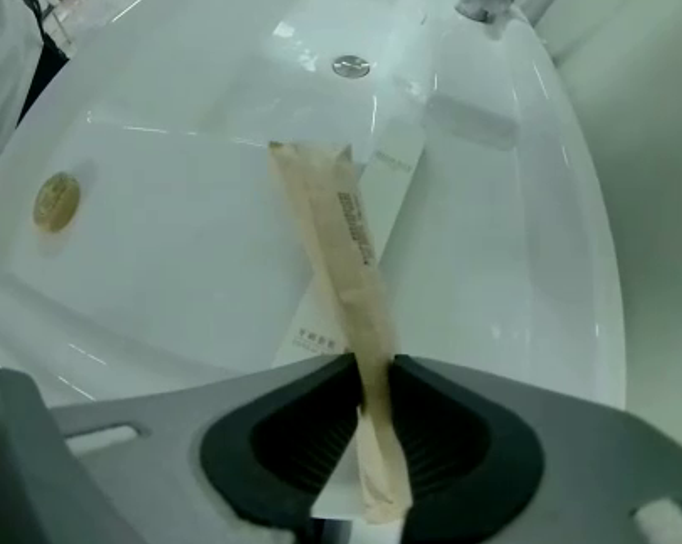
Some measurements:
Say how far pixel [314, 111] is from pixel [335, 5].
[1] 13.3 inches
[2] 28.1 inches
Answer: [1] 13.3 inches
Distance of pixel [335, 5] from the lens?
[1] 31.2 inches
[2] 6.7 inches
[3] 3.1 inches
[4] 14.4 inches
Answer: [4] 14.4 inches
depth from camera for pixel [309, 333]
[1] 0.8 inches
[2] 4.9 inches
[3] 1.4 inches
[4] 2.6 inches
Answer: [2] 4.9 inches
